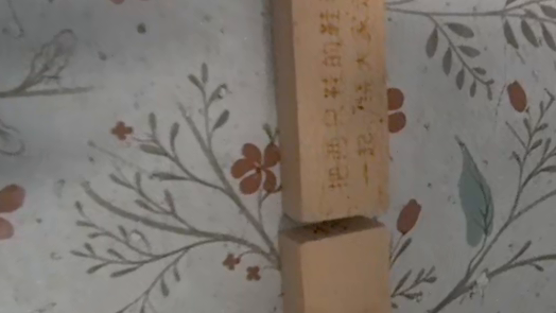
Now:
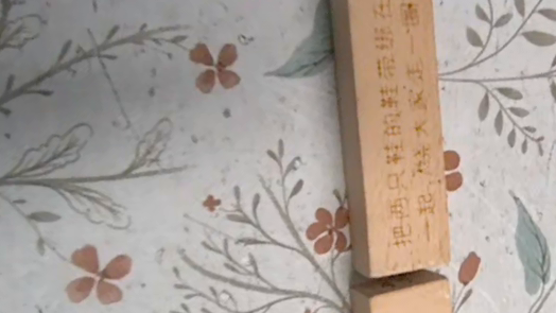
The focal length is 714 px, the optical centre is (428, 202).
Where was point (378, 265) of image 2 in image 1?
[310, 209]
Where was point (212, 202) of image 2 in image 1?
[123, 129]
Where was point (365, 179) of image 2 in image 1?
[299, 114]
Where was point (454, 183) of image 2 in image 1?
[397, 123]
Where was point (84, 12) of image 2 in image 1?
out of view
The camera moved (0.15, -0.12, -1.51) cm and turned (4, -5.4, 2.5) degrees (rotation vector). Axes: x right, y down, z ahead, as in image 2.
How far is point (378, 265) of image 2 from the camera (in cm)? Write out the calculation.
Same point in image 1: (310, 209)
Lens distortion: small
Corrected for the turn = (310, 209) rotated by (-4, 5.4, -2.5) degrees = (379, 262)
Shift in y = 262 - 265 = -3 px, too small to triangulate
Depth by eye ~ 18.8 cm
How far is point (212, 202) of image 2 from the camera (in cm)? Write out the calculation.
Same point in image 1: (123, 129)
Lens distortion: small
Corrected for the turn = (123, 129) rotated by (-4, 5.4, -2.5) degrees = (199, 192)
Shift in x = 199 - 212 = -13 px
Pixels from centre = 199 - 428 = -229 px
Depth = (focal length * move right - pixels from centre * move ahead) / shift = (714 * 0.15 - (-229) * (-1.51)) / (-13) = (107.1 - 345.79) / (-13) = -238.69 / (-13) = 18.4 cm
